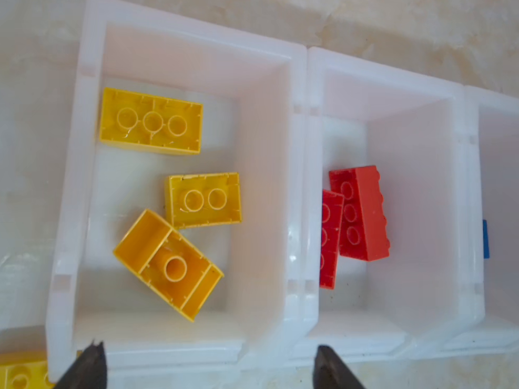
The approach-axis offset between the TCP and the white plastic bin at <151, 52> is 14.1 centimeters.
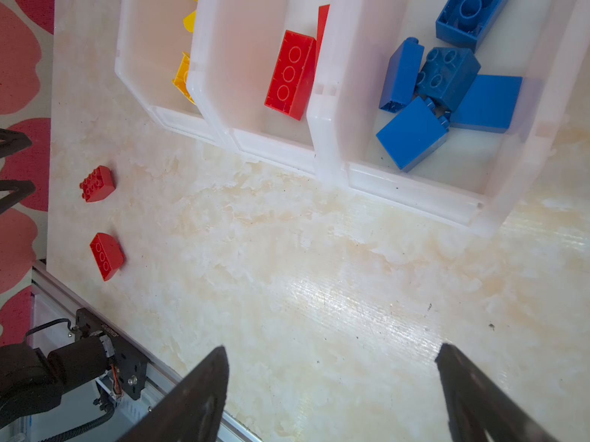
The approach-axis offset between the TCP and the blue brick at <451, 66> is 13.2 centimeters.
